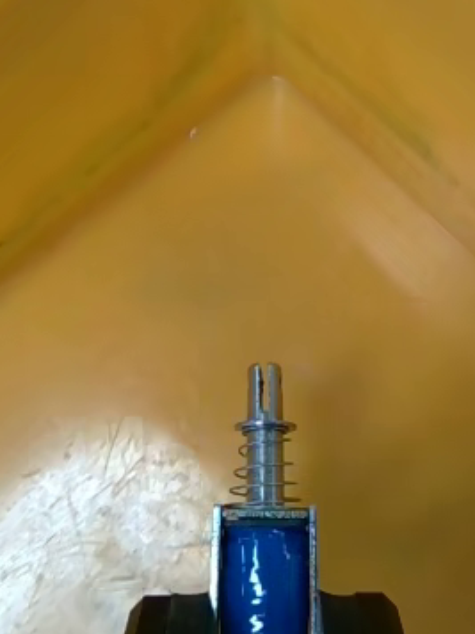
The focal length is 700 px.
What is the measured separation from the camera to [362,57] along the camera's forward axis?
0.137 metres

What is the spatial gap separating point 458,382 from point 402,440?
1.8 cm

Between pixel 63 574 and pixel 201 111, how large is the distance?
4.20 inches

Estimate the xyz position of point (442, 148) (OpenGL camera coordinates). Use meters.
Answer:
(0.041, 0.034, -0.137)

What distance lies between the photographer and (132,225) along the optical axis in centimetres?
16.4

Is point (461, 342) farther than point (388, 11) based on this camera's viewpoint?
Yes

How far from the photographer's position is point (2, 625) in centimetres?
14.6

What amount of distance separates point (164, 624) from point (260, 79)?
0.404 feet

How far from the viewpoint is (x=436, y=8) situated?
110 millimetres

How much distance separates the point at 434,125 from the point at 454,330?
0.151 ft

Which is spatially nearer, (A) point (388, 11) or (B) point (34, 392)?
(A) point (388, 11)

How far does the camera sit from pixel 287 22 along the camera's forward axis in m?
0.148

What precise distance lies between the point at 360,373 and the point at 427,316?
0.020 metres

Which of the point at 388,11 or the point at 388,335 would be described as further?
the point at 388,335

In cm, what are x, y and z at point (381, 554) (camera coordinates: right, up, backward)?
(3.0, -4.8, -14.4)

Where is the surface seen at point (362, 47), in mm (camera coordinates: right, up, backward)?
(25, 53, -134)

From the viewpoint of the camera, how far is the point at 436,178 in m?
0.146

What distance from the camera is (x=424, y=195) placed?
0.508 ft

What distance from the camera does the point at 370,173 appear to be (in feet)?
0.533

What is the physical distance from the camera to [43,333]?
160 millimetres
